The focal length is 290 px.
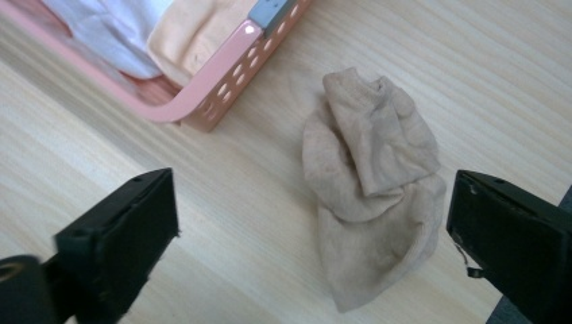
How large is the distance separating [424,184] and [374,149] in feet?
0.152

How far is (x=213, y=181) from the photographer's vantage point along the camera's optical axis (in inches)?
8.39

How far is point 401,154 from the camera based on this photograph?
0.204 m

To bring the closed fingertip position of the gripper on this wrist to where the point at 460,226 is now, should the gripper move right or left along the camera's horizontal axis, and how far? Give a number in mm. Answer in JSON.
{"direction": "right", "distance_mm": 43}

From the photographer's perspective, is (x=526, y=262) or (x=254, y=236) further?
(x=254, y=236)

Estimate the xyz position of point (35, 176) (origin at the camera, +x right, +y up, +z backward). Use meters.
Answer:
(-0.184, -0.011, -0.215)

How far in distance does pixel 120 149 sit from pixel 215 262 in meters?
0.108

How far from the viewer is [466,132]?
0.214 meters

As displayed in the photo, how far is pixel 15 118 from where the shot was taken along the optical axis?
21.8 centimetres

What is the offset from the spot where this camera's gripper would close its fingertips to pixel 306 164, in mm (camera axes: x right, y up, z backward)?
(5, 5, -80)

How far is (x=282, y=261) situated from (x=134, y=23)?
0.635 ft

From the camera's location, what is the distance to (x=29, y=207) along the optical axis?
8.38 inches

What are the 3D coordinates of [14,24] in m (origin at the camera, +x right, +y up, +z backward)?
(-0.208, 0.105, -0.225)

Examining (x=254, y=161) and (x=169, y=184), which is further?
(x=254, y=161)

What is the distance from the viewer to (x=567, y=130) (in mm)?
213

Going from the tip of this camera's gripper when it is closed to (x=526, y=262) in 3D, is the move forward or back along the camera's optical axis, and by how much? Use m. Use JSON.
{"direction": "back", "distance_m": 0.047}

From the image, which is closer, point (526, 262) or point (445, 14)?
point (526, 262)

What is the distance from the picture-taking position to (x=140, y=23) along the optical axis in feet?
0.662

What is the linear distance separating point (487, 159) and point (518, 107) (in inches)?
1.83

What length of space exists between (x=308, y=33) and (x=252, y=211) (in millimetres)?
140

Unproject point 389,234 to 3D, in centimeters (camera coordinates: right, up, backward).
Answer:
(6.9, -4.8, -19.5)

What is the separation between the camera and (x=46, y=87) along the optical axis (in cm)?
22.0

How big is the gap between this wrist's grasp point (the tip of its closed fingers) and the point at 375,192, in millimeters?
85

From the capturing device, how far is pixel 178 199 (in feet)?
0.697

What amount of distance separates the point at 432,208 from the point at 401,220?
2.3cm
